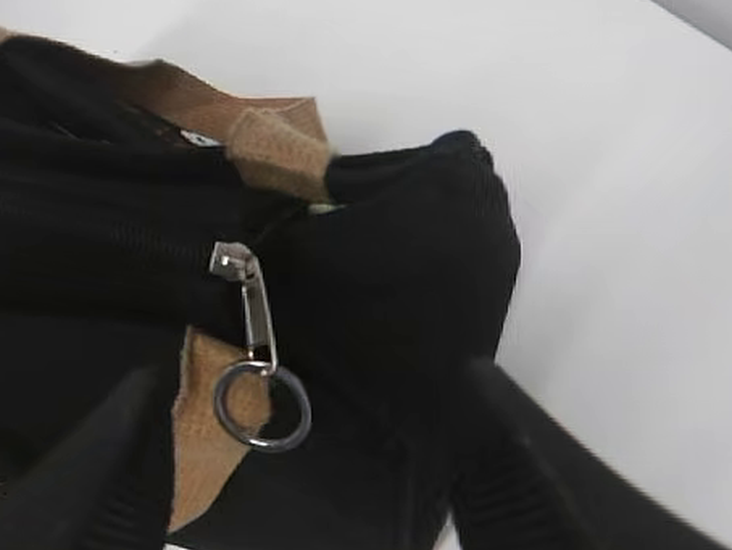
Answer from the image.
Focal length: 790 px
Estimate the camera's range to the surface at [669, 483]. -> 33.7cm
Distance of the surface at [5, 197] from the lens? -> 19.0cm
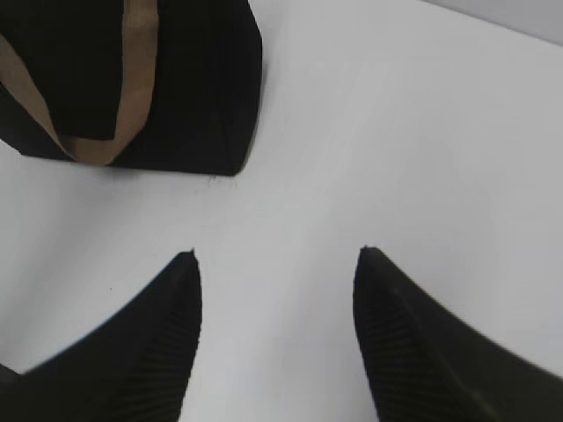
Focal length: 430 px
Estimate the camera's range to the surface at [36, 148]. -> 44.3cm
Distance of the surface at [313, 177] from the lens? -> 45.1cm
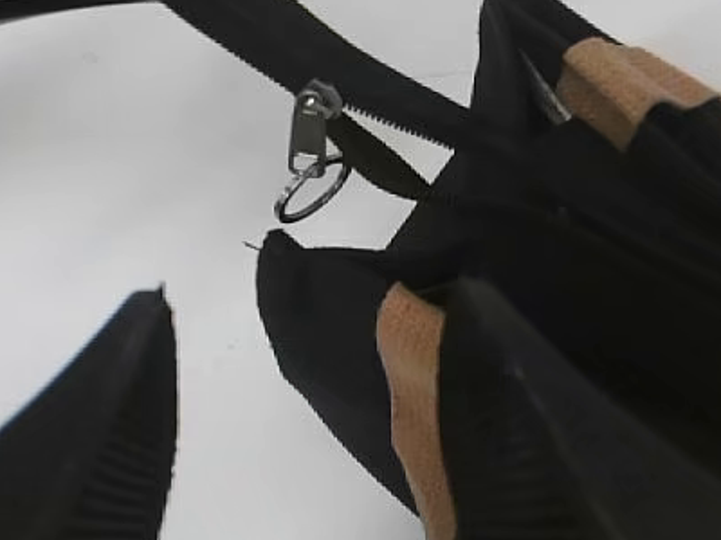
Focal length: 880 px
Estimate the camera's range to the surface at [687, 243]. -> 21.0cm
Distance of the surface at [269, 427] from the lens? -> 40.4cm
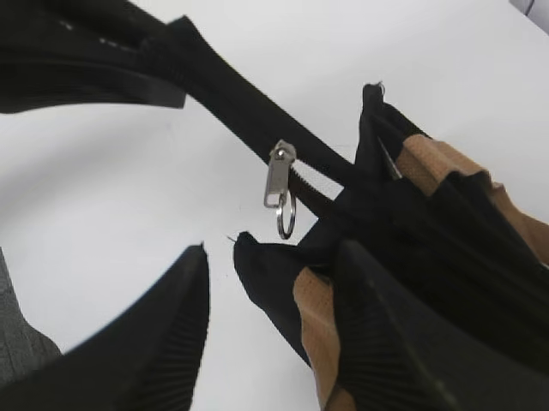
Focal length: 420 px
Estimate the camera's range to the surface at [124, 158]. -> 45.7cm
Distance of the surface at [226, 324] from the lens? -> 37.5cm
